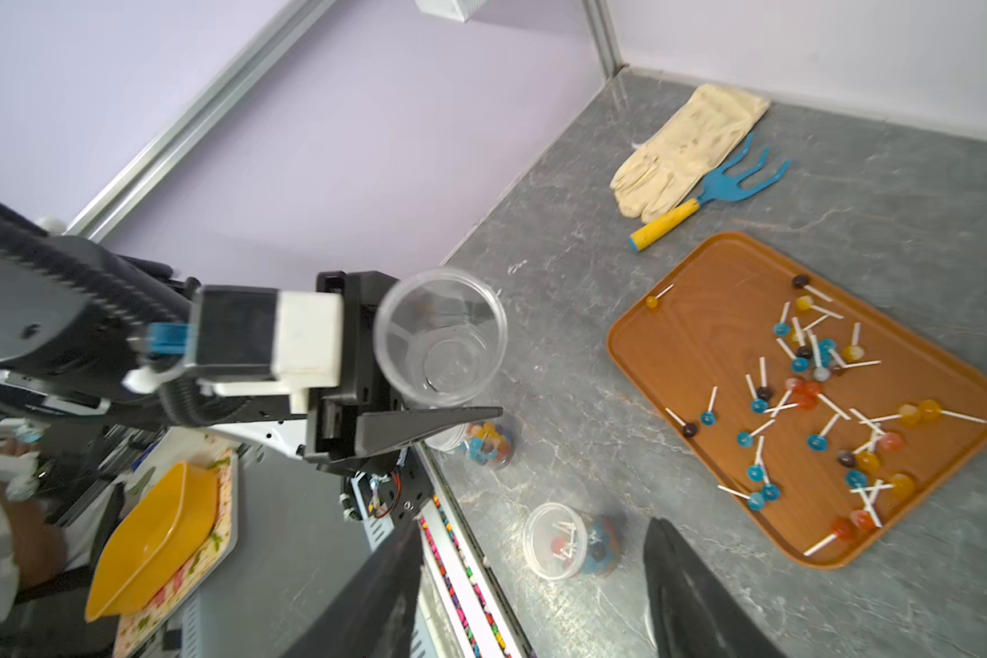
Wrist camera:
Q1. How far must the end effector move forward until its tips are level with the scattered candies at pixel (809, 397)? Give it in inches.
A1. 10 in or so.

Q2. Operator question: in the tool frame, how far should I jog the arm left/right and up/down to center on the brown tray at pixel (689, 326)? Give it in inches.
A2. The alignment correction needed for the brown tray at pixel (689, 326) in the gripper's own frame is 8 in to the right and 5 in down.

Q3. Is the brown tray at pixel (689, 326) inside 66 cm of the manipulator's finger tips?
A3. yes

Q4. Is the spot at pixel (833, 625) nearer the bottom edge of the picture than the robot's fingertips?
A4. Yes.

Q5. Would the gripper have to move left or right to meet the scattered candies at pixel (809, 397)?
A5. The answer is right.

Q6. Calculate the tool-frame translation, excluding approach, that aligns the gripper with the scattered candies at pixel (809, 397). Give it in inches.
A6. Move the gripper 11 in to the right and 5 in down.

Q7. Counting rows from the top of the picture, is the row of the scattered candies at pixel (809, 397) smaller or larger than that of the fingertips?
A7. The row number is smaller for the scattered candies at pixel (809, 397).

